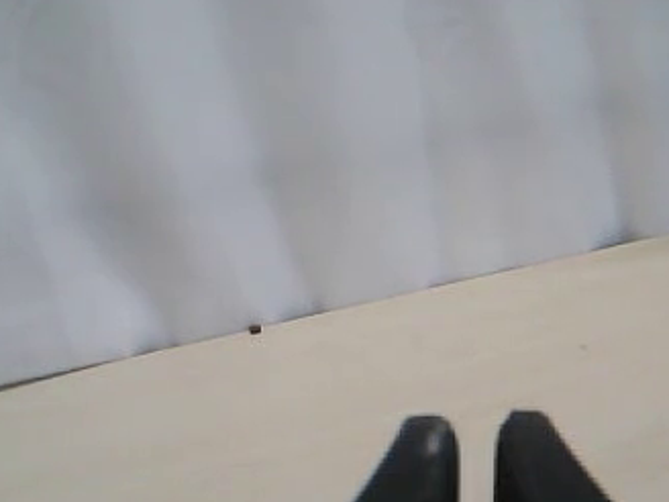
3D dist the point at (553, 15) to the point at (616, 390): 26.4 centimetres
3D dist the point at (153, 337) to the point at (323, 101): 20.8 centimetres
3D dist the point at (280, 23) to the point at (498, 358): 25.5 centimetres
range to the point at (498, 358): 63.1 centimetres
